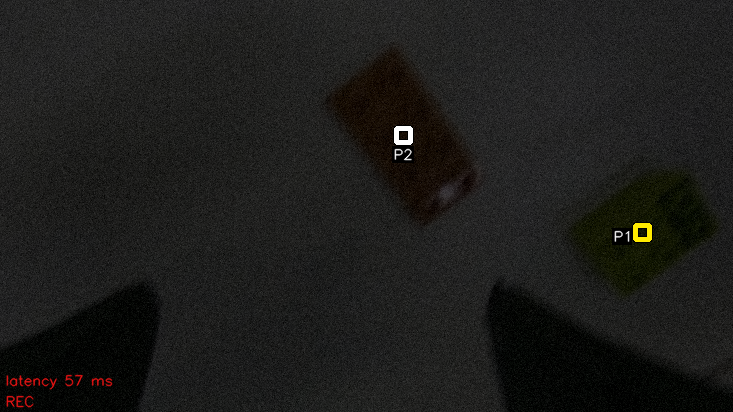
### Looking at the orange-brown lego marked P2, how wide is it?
Probably around 32 millimetres.

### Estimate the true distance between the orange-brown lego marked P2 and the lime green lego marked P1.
About 102 millimetres apart.

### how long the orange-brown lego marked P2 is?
I'd guess 63 millimetres.

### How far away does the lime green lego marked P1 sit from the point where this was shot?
The depth is 236 millimetres.

